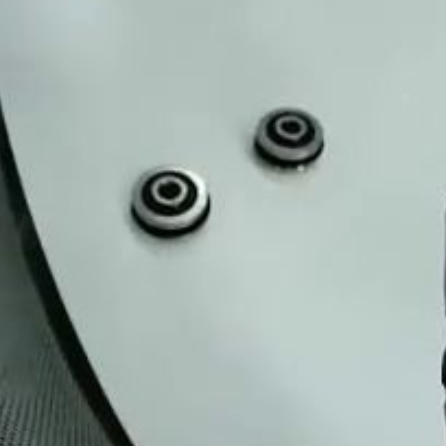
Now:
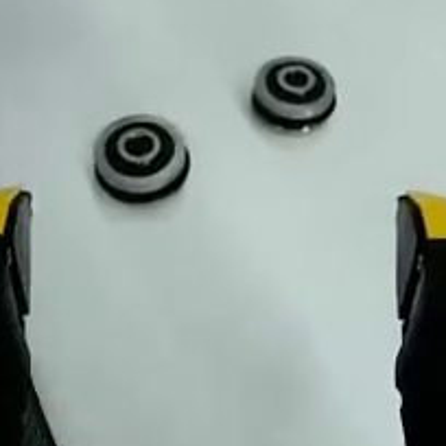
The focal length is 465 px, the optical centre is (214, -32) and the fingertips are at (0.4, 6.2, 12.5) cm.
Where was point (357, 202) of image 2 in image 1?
[350, 226]
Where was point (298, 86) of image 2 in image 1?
[293, 133]
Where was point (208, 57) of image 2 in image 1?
[212, 110]
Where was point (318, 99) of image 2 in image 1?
[309, 143]
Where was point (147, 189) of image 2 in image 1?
[177, 226]
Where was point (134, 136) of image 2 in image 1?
[165, 183]
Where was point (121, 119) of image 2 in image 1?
[151, 168]
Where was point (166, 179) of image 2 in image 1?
[192, 218]
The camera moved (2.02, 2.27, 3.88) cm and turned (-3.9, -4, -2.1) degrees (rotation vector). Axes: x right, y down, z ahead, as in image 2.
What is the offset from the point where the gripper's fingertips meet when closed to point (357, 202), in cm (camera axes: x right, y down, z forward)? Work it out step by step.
In image 1: (350, 226)
Lens distortion: too large to triangulate
Depth: about 18.7 cm
Right of the camera: about 6.6 cm
Down from the camera: about 10.7 cm
Offset = (right, down, depth) - fingertips = (6.6, 10.7, 18.7) - (0.4, 6.2, 12.5) = (6.2, 4.5, 6.2) cm
Would the fingertips close on that exact spot? no
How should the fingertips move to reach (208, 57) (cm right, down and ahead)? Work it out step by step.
In image 1: (212, 110)
Lens distortion: small
With the camera's turn undone = (212, 110) rotated by (3.9, 4, 2.1) degrees = (240, 77)
Disparity in x = 240 - 208 = 32 px
Pixels from centre = 240 - 214 = 26 px
Depth = (focal length * move right - pixels from centre * move ahead) / disparity = (465 * 2.02 - 26 * 3.88) / 32 = (939.3 - 100.88) / 32 = 838.42 / 32 = 26.2 cm
Right of the camera = (x - centre x) * depth / focal length = (208 - 214) * 26.2 / 465 = -0.3 cm
Down from the camera = (y - centre y) * depth / focal length = (57 - (-32)) * 26.2 / 465 = 5.0 cm
Offset = (right, down, depth) - fingertips = (-0.3, 5.0, 26.2) - (0.4, 6.2, 12.5) = (-0.7, -1.2, 13.7) cm
Would the fingertips close on that exact spot? no
